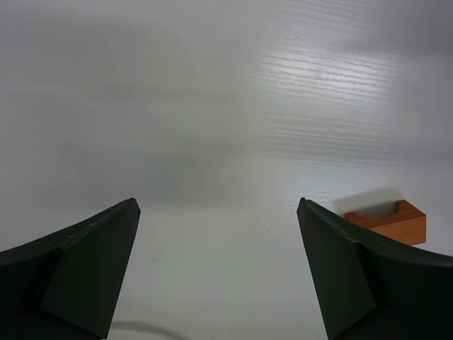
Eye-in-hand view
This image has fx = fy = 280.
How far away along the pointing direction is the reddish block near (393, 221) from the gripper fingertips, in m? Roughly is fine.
0.04
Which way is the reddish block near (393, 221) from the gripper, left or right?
right
